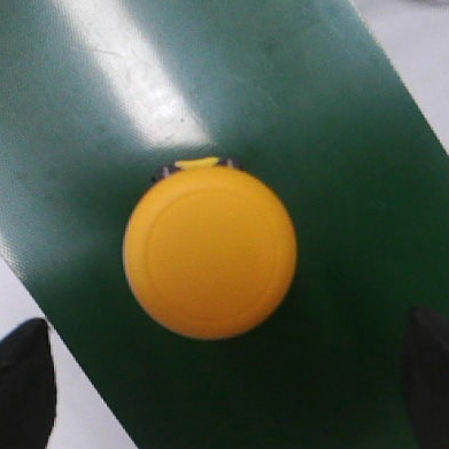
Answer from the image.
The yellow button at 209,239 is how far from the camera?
around 14.0cm
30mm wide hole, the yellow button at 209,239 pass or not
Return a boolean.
false
